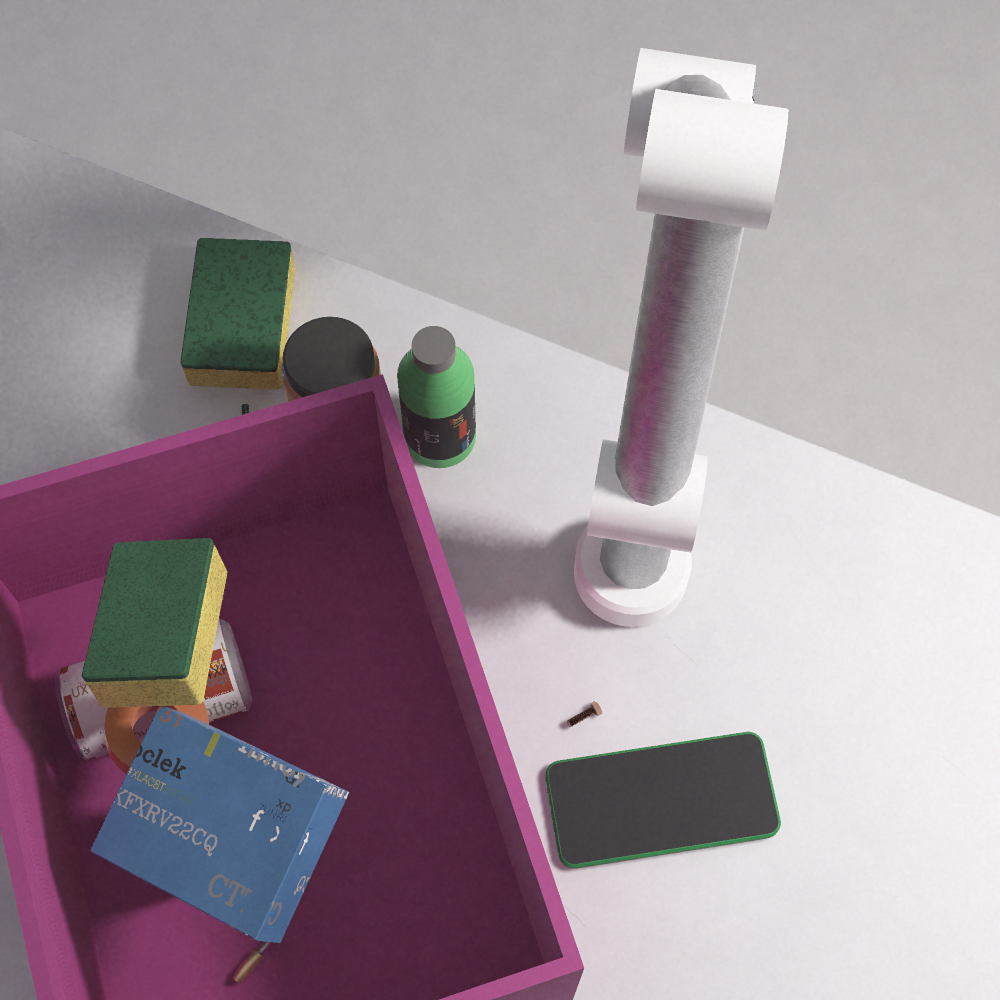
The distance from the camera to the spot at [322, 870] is 114.2 cm.
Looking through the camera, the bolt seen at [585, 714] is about 118.1 cm away.
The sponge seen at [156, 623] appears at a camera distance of 103.5 cm.
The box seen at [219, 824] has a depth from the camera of 100.7 cm.
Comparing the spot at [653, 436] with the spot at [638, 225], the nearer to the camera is the spot at [653, 436].
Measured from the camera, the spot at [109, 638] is 103.4 cm away.
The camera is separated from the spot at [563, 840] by 114.5 cm.
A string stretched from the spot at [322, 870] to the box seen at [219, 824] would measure 15.4 cm.
